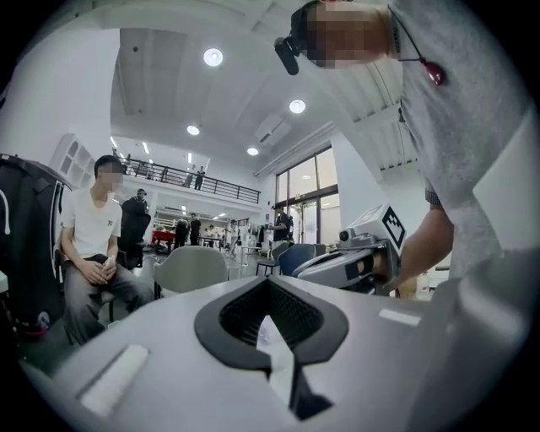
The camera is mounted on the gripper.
the surface at (319, 236) range from camera (metres): 4.4
the surface at (319, 116) distance from lens (metres): 3.8
far object the surface at (320, 133) vs the surface at (305, 206): surface at (305, 206)
farther object (the surface at (173, 149) | the surface at (293, 115)): surface at (173, 149)
the surface at (315, 187) depth (from camera) (metres): 4.9
